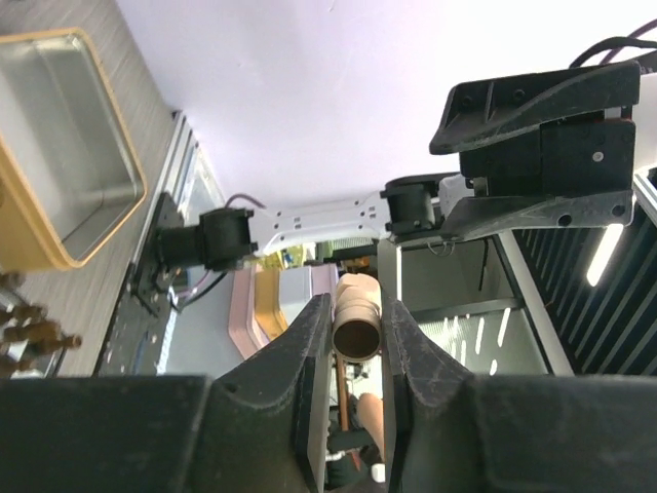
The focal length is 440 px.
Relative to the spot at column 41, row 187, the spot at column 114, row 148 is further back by 3 inches.
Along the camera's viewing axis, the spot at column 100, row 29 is 24 inches out.
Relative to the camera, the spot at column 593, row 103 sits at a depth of 9 inches.
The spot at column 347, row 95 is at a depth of 33 inches.
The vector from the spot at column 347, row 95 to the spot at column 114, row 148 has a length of 18 inches.
